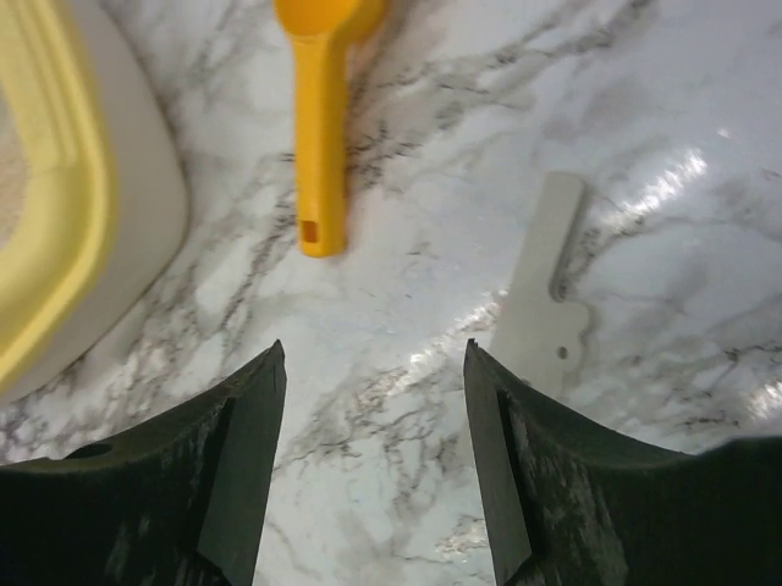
(1) How far laterally do the gripper fingers have to travel to be aligned with the yellow scoop?
Solution: left: 2.8 cm
(2) What is the forward (approach-axis) distance from the jaw tips to the yellow scoop?
Solution: 17.0 cm
